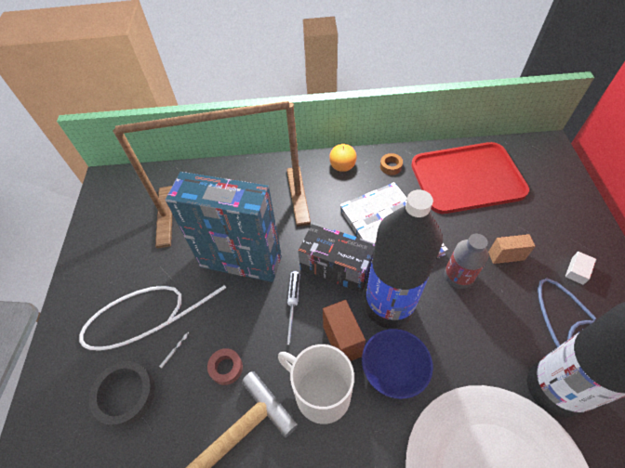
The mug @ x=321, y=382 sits 688 mm from the camera.
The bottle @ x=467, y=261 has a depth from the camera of 710 mm.
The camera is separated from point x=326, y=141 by 998 mm.
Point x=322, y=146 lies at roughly 1010 mm from the camera.
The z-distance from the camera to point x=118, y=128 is 680 mm.
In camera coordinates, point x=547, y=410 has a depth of 658 mm.
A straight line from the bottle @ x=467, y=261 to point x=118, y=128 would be 626 mm long.
